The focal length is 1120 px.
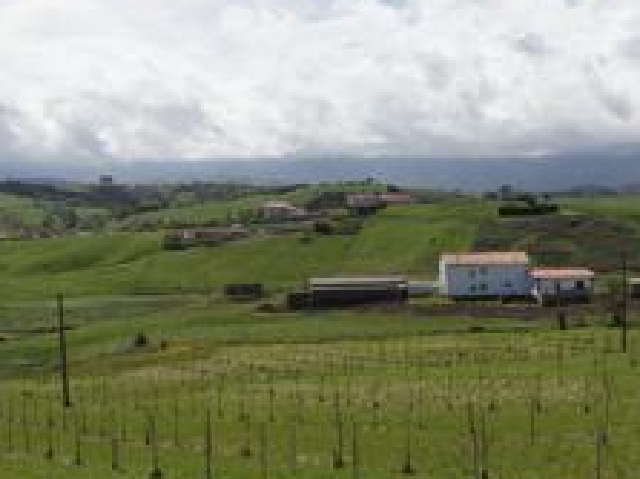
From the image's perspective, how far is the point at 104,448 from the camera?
4657cm

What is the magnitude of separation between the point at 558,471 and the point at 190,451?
51.8 feet

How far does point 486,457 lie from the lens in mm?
37800

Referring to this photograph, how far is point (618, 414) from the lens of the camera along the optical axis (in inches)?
1867

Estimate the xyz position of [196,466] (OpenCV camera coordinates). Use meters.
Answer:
(-4.36, 8.08, 39.20)

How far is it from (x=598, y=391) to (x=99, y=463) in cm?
2580

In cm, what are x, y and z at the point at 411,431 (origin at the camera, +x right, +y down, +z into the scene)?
(387, 812, 4624)

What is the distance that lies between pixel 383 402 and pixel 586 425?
14003 mm

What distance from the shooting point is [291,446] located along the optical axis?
42187 millimetres

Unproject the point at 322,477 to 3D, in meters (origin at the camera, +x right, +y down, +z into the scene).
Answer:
(0.10, 7.64, 35.13)

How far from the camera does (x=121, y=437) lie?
1981 inches

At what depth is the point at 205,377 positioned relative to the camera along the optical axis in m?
76.4

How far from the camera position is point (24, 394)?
7869 cm

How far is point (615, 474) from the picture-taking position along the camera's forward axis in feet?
111

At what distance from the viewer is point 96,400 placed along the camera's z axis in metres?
69.3
